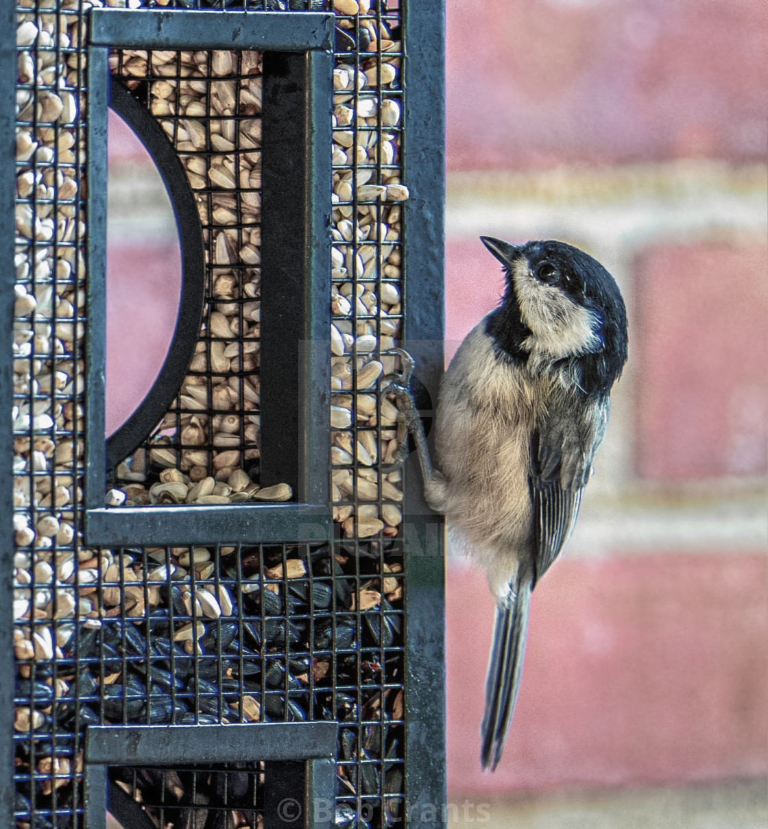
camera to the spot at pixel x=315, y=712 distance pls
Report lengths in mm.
380 millimetres
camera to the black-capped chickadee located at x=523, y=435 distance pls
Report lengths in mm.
403 millimetres
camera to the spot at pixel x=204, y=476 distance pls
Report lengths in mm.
398 millimetres
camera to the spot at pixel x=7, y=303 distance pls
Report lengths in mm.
368 millimetres
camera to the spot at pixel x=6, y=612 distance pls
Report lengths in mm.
370 millimetres
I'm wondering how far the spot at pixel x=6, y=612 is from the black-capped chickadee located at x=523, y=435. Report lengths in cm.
11.9 centimetres
